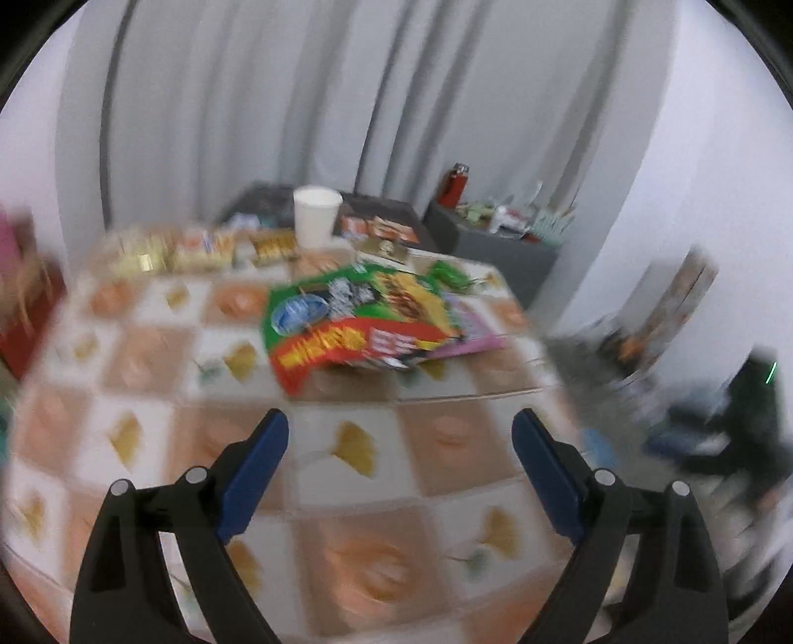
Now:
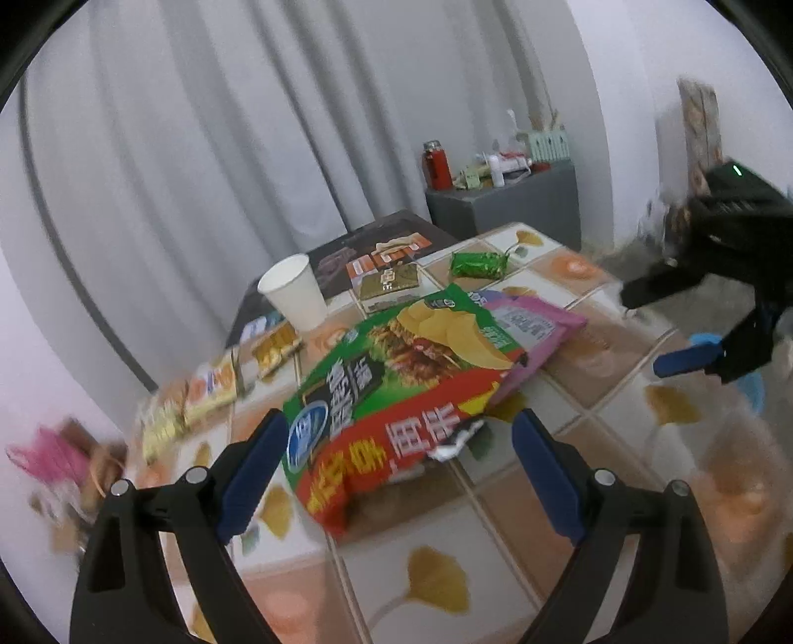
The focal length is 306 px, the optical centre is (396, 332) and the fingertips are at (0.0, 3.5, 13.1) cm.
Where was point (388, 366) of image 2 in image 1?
[384, 297]
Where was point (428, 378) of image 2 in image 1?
[407, 316]
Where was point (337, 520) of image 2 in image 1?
[298, 380]
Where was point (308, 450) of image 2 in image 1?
[305, 323]
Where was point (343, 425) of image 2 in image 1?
[345, 315]
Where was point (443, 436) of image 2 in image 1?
[403, 353]
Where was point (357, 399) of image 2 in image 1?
[358, 305]
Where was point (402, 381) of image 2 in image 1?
[391, 309]
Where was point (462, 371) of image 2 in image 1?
[428, 323]
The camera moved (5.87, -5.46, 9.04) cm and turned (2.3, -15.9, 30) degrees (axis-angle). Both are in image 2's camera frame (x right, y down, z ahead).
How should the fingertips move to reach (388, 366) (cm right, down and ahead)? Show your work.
Match in image 1: (384, 297)
Lens distortion: small
Without the rotation = (384, 297) rotated by (-2.3, 15.9, -30) degrees = (453, 297)
Shift in y = 297 - 366 = -69 px
Pixels from centre = 297 - 332 = -35 px
Depth = (focal length × move down - pixels from centre × move ahead) / shift = (306 × (-5.46) - (-35) × 9.04) / (-69) = (-1670.76 - (-316.4)) / (-69) = -1354.36 / (-69) = 19.6 cm
Right of the camera = (x - centre x) × depth / focal length = (388 - 396) × 19.6 / 306 = -0.5 cm
Down from the camera = (y - centre y) × depth / focal length = (366 - 332) × 19.6 / 306 = 2.2 cm
From the fingertips = (right, down, depth) - fingertips = (-0.5, 2.2, 19.6) - (0.0, 3.5, 13.1) = (-0.5, -1.3, 6.5) cm
Between the fingers? no
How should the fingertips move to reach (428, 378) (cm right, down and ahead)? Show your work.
Match in image 1: (407, 316)
Lens distortion: small
Without the rotation = (407, 316) rotated by (-2.3, 15.9, -30) degrees = (484, 301)
Shift in y = 301 - 378 = -77 px
Pixels from centre = 301 - 332 = -31 px
Depth = (focal length × move down - pixels from centre × move ahead) / shift = (306 × (-5.46) - (-31) × 9.04) / (-77) = (-1670.76 - (-280.24)) / (-77) = -1390.52 / (-77) = 18.1 cm
Right of the camera = (x - centre x) × depth / focal length = (428 - 396) × 18.1 / 306 = 1.9 cm
Down from the camera = (y - centre y) × depth / focal length = (378 - 332) × 18.1 / 306 = 2.7 cm
From the fingertips = (right, down, depth) - fingertips = (1.9, 2.7, 18.1) - (0.0, 3.5, 13.1) = (1.9, -0.8, 5.0) cm
Between the fingers? no
